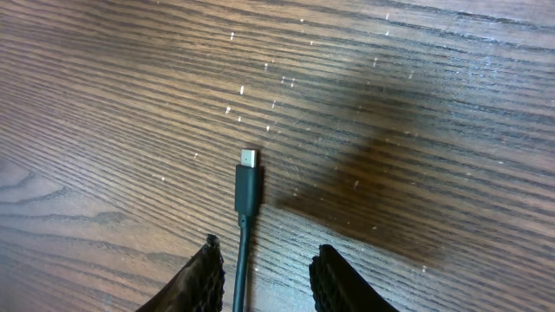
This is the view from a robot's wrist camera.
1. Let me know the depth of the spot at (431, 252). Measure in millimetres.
The spot at (431, 252) sits about 102 millimetres away.
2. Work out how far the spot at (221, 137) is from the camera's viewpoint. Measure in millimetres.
Maybe 127 millimetres.
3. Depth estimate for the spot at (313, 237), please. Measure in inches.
It's roughly 5 inches from the lens.
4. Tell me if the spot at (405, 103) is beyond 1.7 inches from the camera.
Yes
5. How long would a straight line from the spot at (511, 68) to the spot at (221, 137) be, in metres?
It comes to 0.11 metres.
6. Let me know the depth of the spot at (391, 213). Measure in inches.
Roughly 4 inches.
